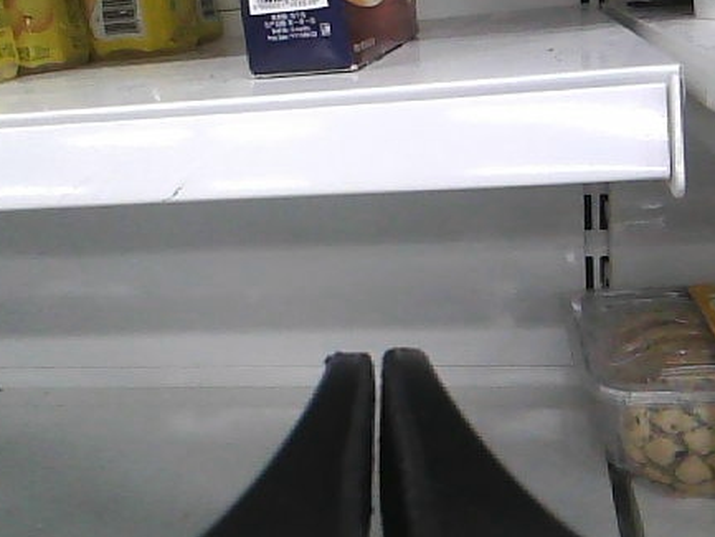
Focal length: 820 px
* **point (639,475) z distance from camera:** 52 cm
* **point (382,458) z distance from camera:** 11 cm
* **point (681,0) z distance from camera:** 43 cm
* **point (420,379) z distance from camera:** 11 cm
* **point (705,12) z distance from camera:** 35 cm
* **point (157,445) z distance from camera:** 64 cm
